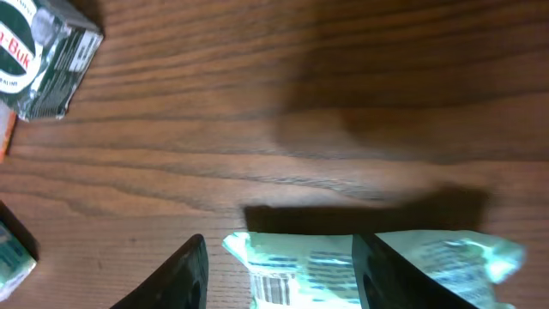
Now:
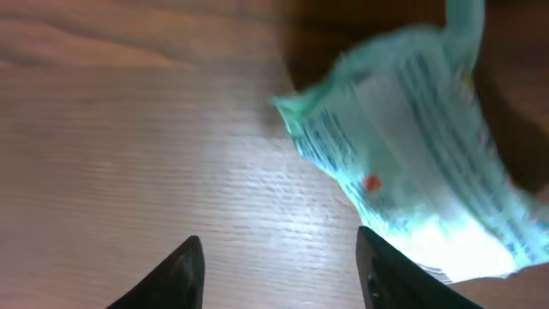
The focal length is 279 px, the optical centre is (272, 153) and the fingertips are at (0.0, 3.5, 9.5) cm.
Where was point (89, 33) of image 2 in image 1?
[139, 192]
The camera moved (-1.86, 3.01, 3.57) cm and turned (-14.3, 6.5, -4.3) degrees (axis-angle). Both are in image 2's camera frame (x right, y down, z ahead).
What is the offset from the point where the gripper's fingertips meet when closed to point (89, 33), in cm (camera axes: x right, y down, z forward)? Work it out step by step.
Same point in image 1: (139, 192)
Lens distortion: small
Without the rotation = (139, 192) rotated by (14.3, -6.5, 4.3) degrees = (97, 110)
Parallax in y = 110 − 33 = 77 px
Pixels from centre = 110 − 153 = -43 px
Depth = (focal length × move down − pixels from centre × move ahead) / parallax = (279 × 3.01 − (-43) × 3.57) / 77 = (839.79 − (-153.51)) / 77 = 993.3 / 77 = 12.9 cm
Right of the camera = (x − centre x) × depth / focal length = (89 − 272) × 12.9 / 279 = -8.5 cm
Down from the camera = (y − centre y) × depth / focal length = (33 − 153) × 12.9 / 279 = -5.5 cm
From the fingertips = (right, down, depth) − fingertips = (-8.5, -5.5, 12.9) − (0.0, 3.5, 9.5) = (-8.5, -9.0, 3.4) cm
Would the fingertips close on that exact spot? no
